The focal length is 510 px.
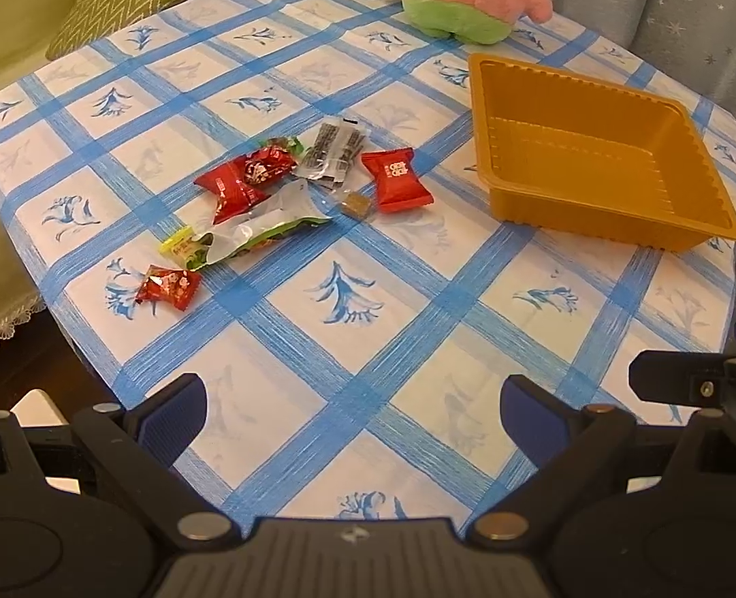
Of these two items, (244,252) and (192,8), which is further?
(192,8)

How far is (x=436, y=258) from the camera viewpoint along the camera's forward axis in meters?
0.411

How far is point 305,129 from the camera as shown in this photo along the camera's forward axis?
48.6cm

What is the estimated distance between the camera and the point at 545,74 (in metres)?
0.488

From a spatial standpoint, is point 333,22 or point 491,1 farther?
point 333,22

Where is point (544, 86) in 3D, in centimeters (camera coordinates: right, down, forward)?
(19.5, -22.8, 49.7)

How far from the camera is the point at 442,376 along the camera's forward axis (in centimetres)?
35.0

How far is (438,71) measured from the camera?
0.573 metres

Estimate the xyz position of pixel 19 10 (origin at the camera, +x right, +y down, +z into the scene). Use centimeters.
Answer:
(-91.1, -73.1, 92.9)

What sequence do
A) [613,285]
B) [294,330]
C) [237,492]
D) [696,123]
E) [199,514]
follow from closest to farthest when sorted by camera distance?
1. [199,514]
2. [237,492]
3. [294,330]
4. [613,285]
5. [696,123]

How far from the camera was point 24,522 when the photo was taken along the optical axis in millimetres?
53

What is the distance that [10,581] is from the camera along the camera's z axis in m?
0.043

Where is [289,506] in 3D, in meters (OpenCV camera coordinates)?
(-0.046, 0.126, 0.288)

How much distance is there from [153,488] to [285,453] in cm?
24.8

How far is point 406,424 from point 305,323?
0.101m

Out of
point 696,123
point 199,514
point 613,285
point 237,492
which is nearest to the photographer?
point 199,514

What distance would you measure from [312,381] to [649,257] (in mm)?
341

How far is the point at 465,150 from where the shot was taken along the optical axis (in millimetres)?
496

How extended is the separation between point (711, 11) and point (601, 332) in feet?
2.297

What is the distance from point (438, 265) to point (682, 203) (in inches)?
11.71

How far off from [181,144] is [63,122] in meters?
0.155

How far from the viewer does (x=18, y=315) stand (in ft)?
3.228

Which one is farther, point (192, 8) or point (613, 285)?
point (192, 8)
